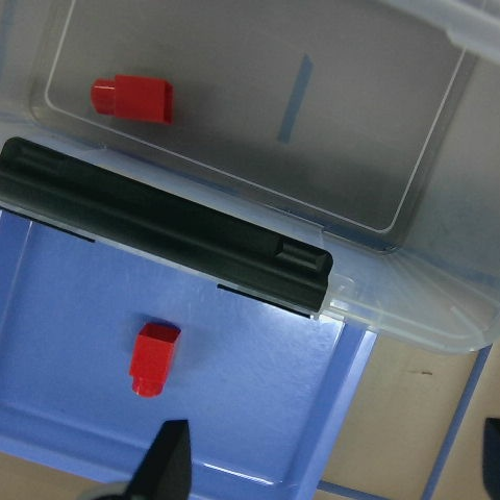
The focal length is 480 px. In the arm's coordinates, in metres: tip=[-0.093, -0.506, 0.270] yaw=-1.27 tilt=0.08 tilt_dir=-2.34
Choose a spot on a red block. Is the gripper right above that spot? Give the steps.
Red block: at (130, 98)
Spot straight below the gripper: (317, 325)
Gap right in the image ≈ -0.131 m
Gap up in the image ≈ 0.138 m
Image right, in the arm's axes = (cos(yaw), sin(yaw)) = (cos(-1.27), sin(-1.27)) = (0.296, -0.955)
Image up, in the arm's axes = (-sin(yaw), cos(yaw)) = (0.955, 0.296)
Move = gap right * image right + gap up * image up = -0.131 * (0.296, -0.955) + 0.138 * (0.955, 0.296) = (0.093, 0.166) m
Goal = tip + move = (-0.093, -0.506) + (0.093, 0.166) = (0.000, -0.340) m
Distance to move = sqrt(0.093^2 + 0.166^2) = 0.190 m
Lined up (within 0.02 m)? 0.190 >= 0.02, so no
